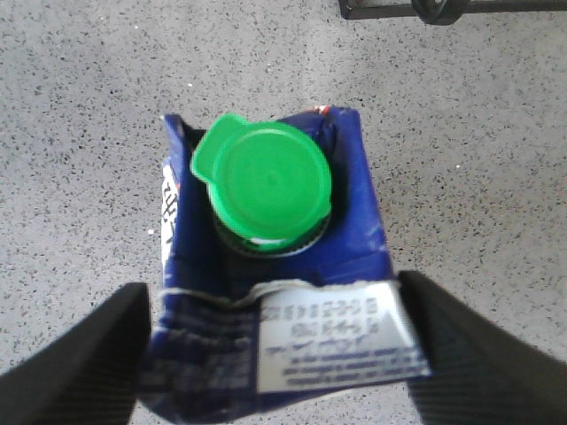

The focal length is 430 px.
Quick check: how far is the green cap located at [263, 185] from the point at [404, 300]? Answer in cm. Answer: 4.4
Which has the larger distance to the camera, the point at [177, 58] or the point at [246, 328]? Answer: point at [177, 58]
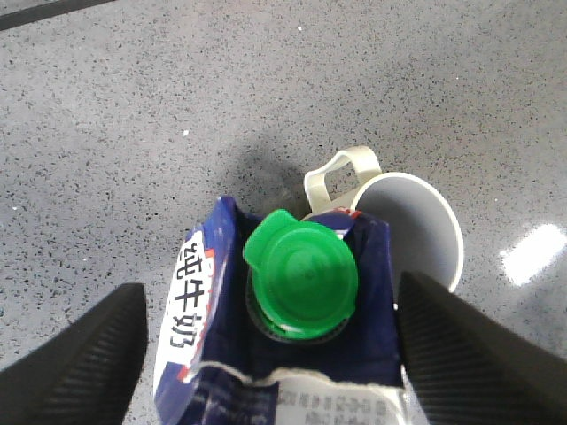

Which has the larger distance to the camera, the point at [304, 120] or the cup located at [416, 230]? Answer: point at [304, 120]
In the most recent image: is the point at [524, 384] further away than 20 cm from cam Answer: No.
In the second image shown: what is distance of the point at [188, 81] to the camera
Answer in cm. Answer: 34.4
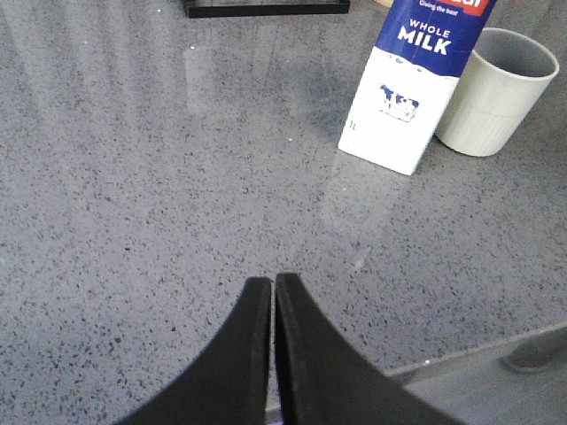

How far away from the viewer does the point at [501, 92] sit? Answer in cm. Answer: 38.0
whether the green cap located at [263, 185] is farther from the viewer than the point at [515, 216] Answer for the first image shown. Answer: No.
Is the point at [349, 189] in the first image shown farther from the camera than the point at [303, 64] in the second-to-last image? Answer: No.
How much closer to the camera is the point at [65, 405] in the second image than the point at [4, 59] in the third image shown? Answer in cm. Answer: 36.7
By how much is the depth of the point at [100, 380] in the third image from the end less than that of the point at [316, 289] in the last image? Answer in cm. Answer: 24.0
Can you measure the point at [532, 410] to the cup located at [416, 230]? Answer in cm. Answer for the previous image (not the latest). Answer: 23.6
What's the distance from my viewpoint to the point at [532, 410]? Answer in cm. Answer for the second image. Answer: 6.4
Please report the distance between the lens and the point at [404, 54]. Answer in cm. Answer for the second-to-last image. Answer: 42.1
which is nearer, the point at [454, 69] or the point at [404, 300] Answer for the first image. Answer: point at [404, 300]
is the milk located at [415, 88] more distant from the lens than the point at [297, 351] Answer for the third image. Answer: Yes.
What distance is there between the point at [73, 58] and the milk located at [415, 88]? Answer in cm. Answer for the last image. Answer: 34.4
